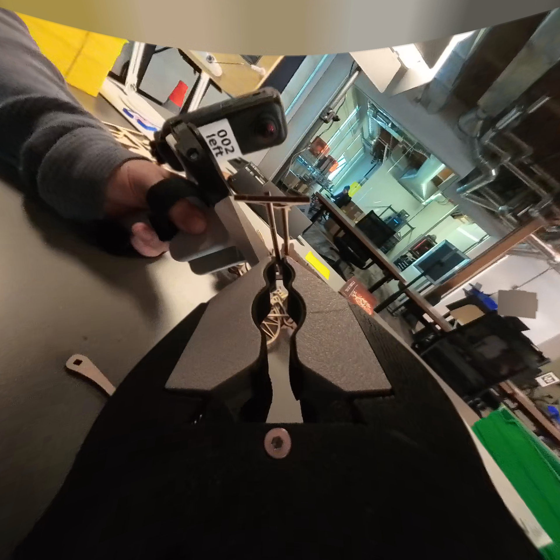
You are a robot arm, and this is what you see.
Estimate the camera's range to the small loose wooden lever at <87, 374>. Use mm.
Close to 128 mm.
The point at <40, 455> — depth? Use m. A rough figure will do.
About 0.10 m from the camera.
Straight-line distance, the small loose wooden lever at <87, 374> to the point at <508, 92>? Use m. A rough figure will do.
It's about 4.36 m.
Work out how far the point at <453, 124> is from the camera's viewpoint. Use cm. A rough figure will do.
The point at <453, 124> sits about 400 cm away.
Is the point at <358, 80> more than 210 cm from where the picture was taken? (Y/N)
Y
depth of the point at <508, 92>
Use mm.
It's 2700 mm away.
